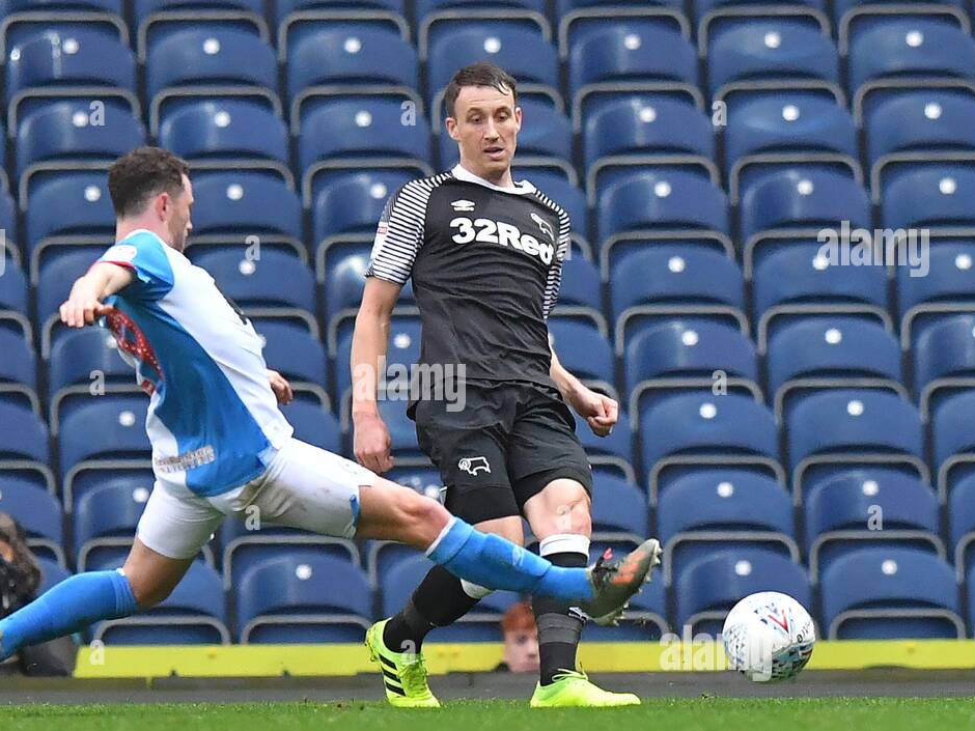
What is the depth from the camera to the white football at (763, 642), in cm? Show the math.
Opposite edges: (721, 637), (816, 637)
Actual span across the view ≈ 31.2 cm
Apparent span = 816 - 721 = 95 px
Focal length ≈ 1950 px
Depth = focal length · actual span / apparent span = 1950 · 31.2 / 95 = 640.4 cm
